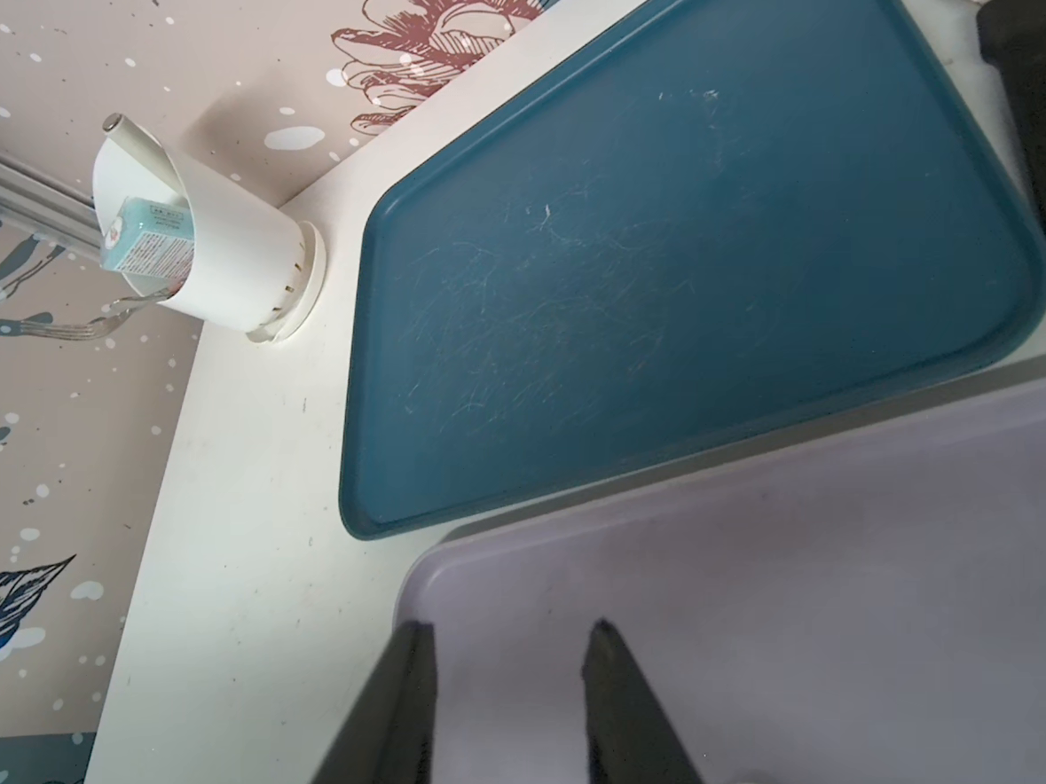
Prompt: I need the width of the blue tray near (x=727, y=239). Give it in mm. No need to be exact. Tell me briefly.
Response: Best guess: 385mm.

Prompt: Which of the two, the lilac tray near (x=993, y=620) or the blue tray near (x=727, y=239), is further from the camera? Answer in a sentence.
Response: The blue tray sits farther back.

